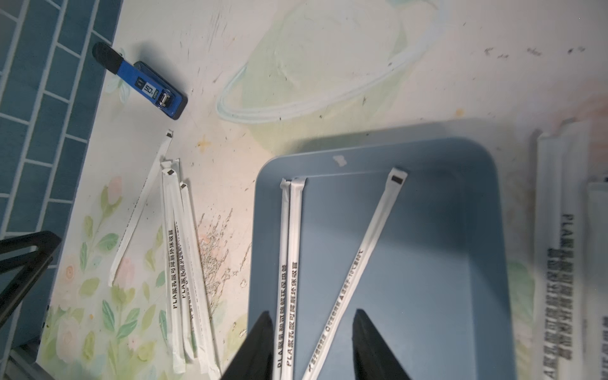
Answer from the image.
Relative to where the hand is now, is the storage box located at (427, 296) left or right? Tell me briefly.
To center on the storage box located at (427, 296), the arm must translate right.
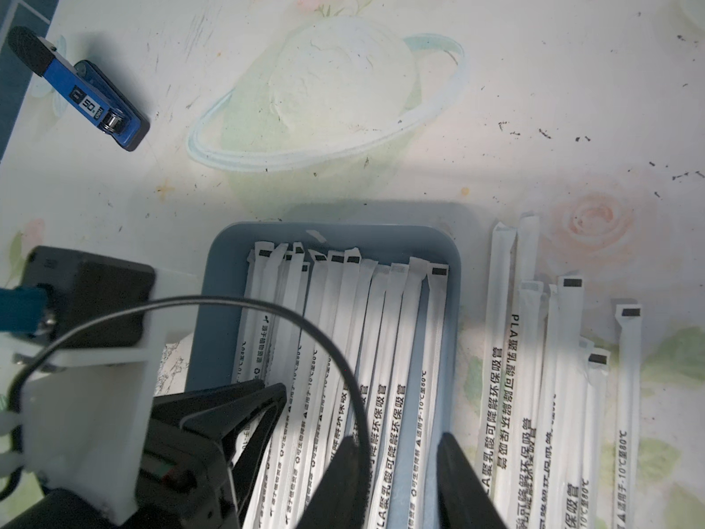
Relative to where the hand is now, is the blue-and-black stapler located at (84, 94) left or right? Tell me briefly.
To center on the blue-and-black stapler located at (84, 94), the arm must translate left.
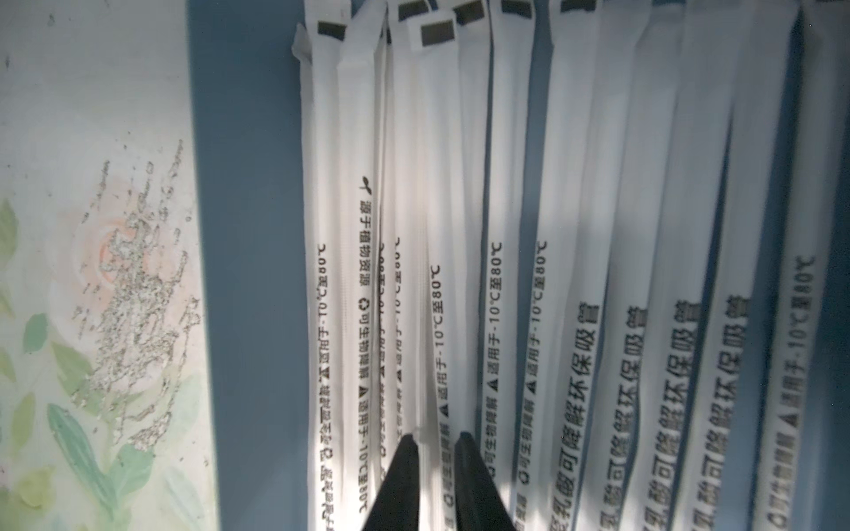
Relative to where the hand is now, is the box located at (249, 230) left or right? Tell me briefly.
To center on the box located at (249, 230), the arm must translate left.
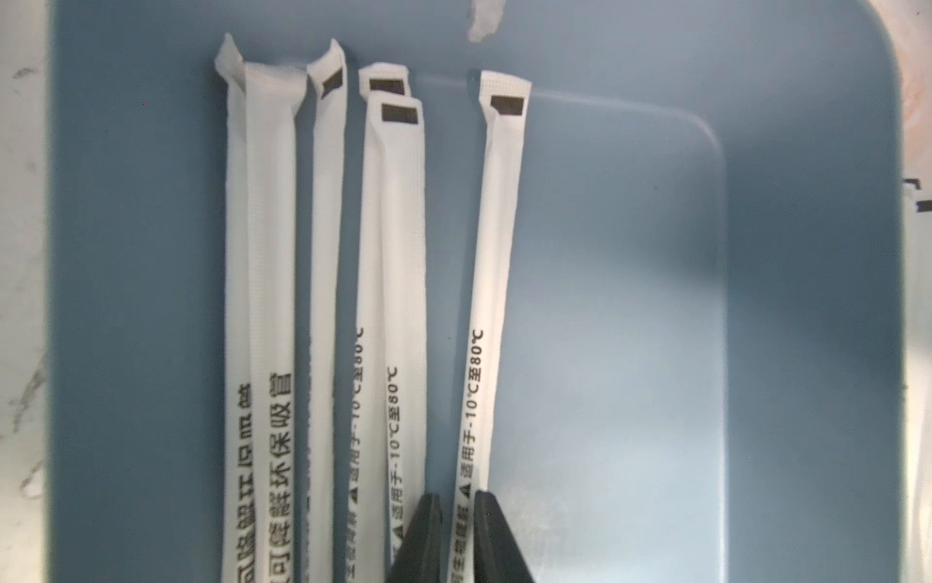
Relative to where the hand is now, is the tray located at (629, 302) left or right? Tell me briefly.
To center on the tray located at (629, 302), the arm must translate right.
